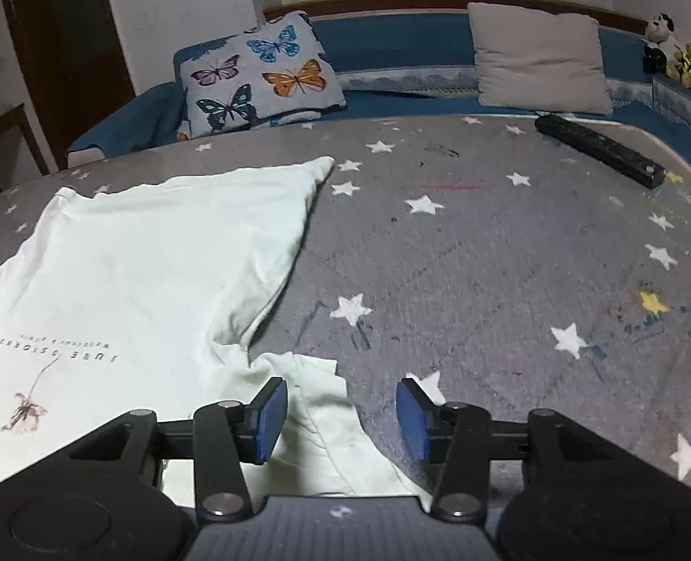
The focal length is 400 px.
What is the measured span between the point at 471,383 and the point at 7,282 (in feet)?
1.422

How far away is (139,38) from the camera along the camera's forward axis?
5.413 ft

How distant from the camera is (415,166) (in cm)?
36.7

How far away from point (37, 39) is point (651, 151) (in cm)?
296.4

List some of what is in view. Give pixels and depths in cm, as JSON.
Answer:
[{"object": "black remote", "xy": [601, 148], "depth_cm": 34.8}]

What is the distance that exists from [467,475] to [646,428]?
0.516 feet

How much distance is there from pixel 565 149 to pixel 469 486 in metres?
0.424

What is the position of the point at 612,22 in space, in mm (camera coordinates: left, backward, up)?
(-1449, -1496, 1409)

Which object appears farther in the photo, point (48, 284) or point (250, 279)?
point (48, 284)

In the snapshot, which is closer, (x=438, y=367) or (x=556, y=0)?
(x=438, y=367)

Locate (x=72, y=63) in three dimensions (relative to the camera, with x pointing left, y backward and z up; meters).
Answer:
(1.712, -1.848, 1.386)

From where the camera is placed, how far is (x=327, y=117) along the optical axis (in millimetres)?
1445

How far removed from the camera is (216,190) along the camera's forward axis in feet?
1.206

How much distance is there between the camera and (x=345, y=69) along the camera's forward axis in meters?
1.607

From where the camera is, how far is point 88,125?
2.095 metres

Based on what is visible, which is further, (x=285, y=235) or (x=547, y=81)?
(x=547, y=81)

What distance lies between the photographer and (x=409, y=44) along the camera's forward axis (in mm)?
1515

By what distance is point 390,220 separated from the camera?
0.994ft
